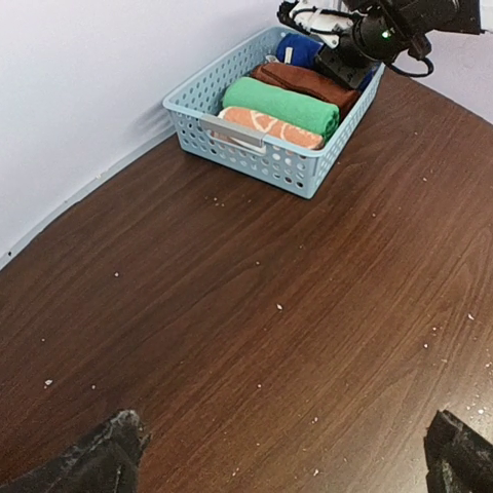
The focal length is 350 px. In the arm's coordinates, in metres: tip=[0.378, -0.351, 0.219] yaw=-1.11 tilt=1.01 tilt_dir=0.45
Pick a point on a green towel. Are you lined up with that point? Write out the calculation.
Green towel: pixel (308, 113)
Going straight down, the gripper lands at: (278, 450)
Gap right in the picture ≈ 0.032 m
Gap up in the picture ≈ 0.339 m
Picture right, in the arm's axes = (cos(yaw), sin(yaw)) = (cos(-1.11), sin(-1.11)) = (0.445, -0.896)
Picture up, in the arm's axes = (-sin(yaw), cos(yaw)) = (0.896, 0.445)
Move = gap right × picture right + gap up × picture up = 0.032 × (0.445, -0.896) + 0.339 × (0.896, 0.445) = (0.318, 0.122) m
Target = tip + move = (0.378, -0.351) + (0.318, 0.122) = (0.696, -0.229) m
Length of the move = √(0.318² + 0.122²) = 0.341 m
Lined up (within 0.02 m)? 0.341 ≥ 0.02, so no
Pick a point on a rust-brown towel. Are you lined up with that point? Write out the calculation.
Rust-brown towel: pixel (297, 79)
Going straight down, the gripper lands at: (278, 450)
Gap right in the picture ≈ 0.022 m
Gap up in the picture ≈ 0.428 m
Picture right, in the arm's axes = (cos(yaw), sin(yaw)) = (cos(-1.11), sin(-1.11)) = (0.445, -0.896)
Picture up, in the arm's axes = (-sin(yaw), cos(yaw)) = (0.896, 0.445)
Move = gap right × picture right + gap up × picture up = 0.022 × (0.445, -0.896) + 0.428 × (0.896, 0.445) = (0.393, 0.171) m
Target = tip + move = (0.378, -0.351) + (0.393, 0.171) = (0.771, -0.180) m
Length of the move = √(0.393² + 0.171²) = 0.429 m
Lined up (within 0.02 m)? 0.429 ≥ 0.02, so no
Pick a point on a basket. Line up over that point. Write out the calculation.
Basket: pixel (293, 168)
Going straight down, the gripper lands at: (278, 450)
Gap right in the picture ≈ 0.014 m
Gap up in the picture ≈ 0.270 m
Picture right, in the arm's axes = (cos(yaw), sin(yaw)) = (cos(-1.11), sin(-1.11)) = (0.445, -0.896)
Picture up, in the arm's axes = (-sin(yaw), cos(yaw)) = (0.896, 0.445)
Move = gap right × picture right + gap up × picture up = 0.014 × (0.445, -0.896) + 0.270 × (0.896, 0.445) = (0.248, 0.108) m
Target = tip + move = (0.378, -0.351) + (0.248, 0.108) = (0.626, -0.243) m
Length of the move = √(0.248² + 0.108²) = 0.270 m
Lined up to begin with (within 0.02 m)? 0.270 ≥ 0.02, so no
